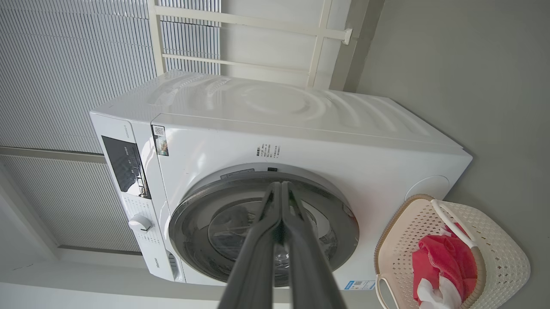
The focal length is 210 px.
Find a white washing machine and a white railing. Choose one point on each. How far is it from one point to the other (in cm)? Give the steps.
White washing machine: at (207, 135), depth ≈ 39.7 cm
White railing: at (319, 31), depth ≈ 99.3 cm
Gap across the image ≈ 64.9 cm
Depth gap = 99.3 - 39.7 = 59.6 cm
Total distance = √(gap across the image² + depth gap²) = √(64.9² + 59.6²) = 88.1 cm
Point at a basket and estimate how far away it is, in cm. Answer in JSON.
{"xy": [424, 213], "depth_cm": 43.6}
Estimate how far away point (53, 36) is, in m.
0.971
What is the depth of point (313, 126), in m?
0.431
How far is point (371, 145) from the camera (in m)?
0.406
